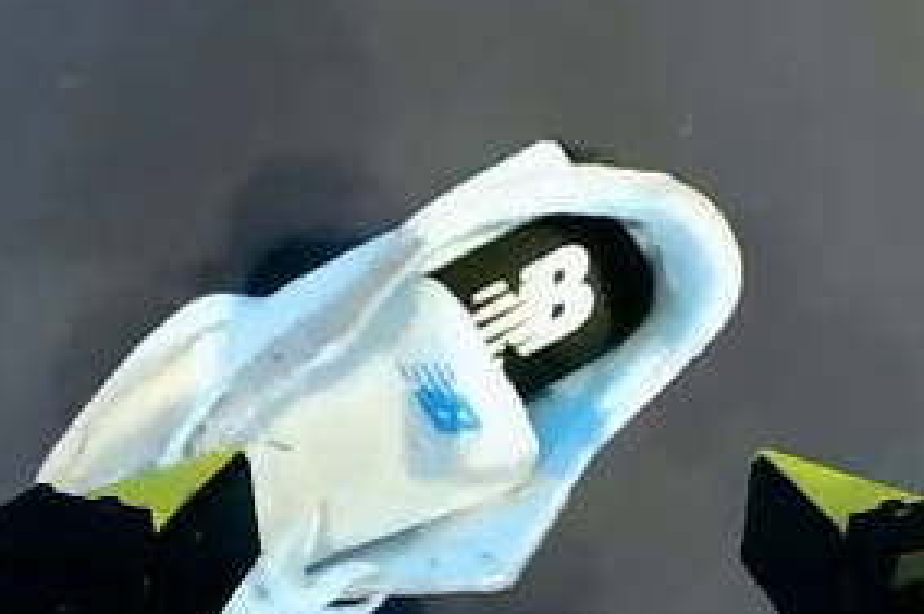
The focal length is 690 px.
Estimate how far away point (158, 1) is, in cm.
25.6
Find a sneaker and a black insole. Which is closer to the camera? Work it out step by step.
Sneaker: pixel (426, 390), depth ≈ 18.3 cm
Black insole: pixel (556, 292), depth ≈ 20.6 cm
Comparison: 18.3 < 20.6
Answer: sneaker
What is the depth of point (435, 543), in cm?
18.0
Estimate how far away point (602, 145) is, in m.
0.300
